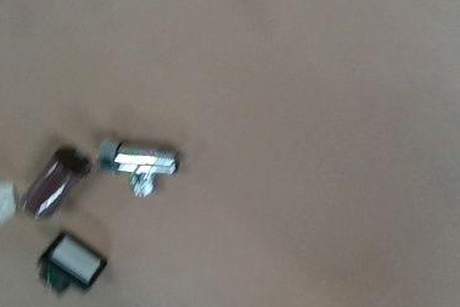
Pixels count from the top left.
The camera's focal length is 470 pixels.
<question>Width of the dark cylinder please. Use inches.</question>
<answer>0.9</answer>
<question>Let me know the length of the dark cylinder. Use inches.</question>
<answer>2.6</answer>
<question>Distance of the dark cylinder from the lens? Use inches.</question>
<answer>14.2</answer>
